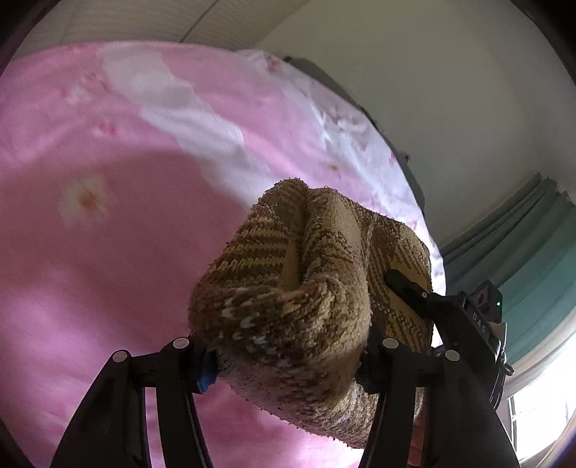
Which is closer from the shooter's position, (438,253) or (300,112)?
(300,112)

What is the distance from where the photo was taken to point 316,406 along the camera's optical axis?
0.07 metres

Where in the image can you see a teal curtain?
[532,252]

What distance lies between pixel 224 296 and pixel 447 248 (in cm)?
273.3

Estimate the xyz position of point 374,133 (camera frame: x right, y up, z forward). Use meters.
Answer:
(0.312, 0.389, 0.662)

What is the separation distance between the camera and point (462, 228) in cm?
198.5

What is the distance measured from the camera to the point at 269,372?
0.07 m

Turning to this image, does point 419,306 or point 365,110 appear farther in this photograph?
point 365,110

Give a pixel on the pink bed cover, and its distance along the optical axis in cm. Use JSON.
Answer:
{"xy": [108, 288], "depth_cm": 12.5}

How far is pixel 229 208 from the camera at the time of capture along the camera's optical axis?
0.26 metres

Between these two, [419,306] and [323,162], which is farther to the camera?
[323,162]

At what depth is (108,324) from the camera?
0.11 m

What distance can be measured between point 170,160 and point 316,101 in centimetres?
61.5

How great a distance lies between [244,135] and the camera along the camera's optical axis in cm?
33.6

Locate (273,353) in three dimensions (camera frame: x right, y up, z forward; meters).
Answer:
(-0.004, -0.033, 0.061)

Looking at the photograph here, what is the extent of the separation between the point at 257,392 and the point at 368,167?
26.90 inches

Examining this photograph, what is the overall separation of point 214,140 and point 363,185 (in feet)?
1.32

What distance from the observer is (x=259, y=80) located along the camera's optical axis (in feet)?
1.52

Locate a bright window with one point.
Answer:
(540, 414)

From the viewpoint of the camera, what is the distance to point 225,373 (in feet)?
0.27

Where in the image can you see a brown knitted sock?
(306, 270)
